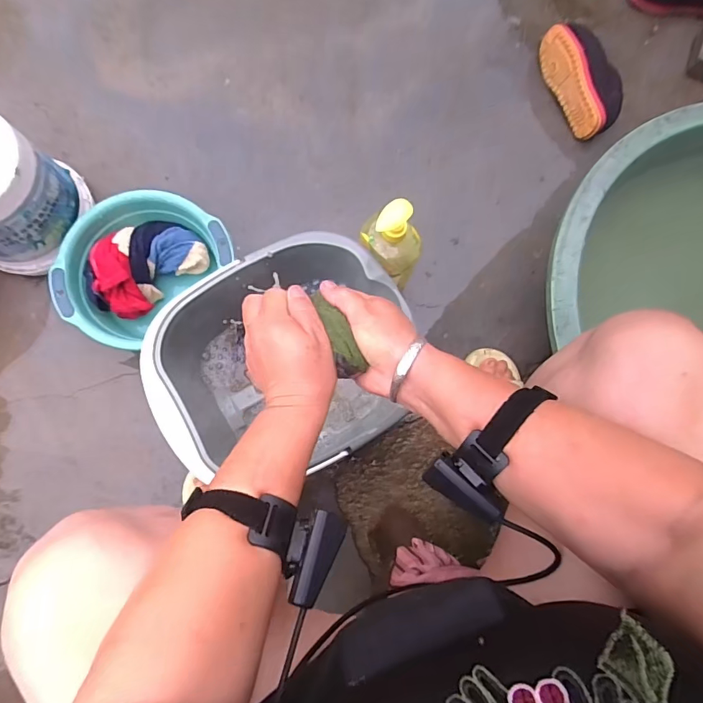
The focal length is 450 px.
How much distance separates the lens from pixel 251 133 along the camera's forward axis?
87.1 cm

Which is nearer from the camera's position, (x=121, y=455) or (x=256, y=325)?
(x=256, y=325)

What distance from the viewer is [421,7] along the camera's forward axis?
3.010ft

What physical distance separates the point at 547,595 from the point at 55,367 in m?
0.889

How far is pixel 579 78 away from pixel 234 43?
669 mm

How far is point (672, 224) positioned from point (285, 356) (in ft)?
3.251

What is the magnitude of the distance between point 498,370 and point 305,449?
1.699 ft

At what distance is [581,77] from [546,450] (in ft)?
2.700

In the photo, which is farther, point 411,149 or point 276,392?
point 411,149

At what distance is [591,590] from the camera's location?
354 mm

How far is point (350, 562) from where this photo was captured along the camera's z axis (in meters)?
0.758

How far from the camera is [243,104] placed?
2.878ft

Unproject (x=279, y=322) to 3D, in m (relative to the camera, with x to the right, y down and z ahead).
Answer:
(-0.061, -0.024, 0.379)

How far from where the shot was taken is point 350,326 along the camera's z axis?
15.70 inches

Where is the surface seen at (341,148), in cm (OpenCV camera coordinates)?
(-2.0, -39.5, 86.9)

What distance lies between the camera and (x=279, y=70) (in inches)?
34.96

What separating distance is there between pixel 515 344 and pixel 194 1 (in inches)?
36.56

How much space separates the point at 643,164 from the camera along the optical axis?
2.411 ft

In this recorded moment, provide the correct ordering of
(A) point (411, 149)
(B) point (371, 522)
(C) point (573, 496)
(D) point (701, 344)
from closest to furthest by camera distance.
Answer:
1. (C) point (573, 496)
2. (D) point (701, 344)
3. (B) point (371, 522)
4. (A) point (411, 149)

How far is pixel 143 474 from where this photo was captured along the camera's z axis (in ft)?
2.538

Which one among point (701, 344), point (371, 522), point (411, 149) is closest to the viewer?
point (701, 344)

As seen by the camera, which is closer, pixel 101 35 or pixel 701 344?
pixel 701 344

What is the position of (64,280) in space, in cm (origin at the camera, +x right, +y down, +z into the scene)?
(-46.4, -11.5, 72.3)
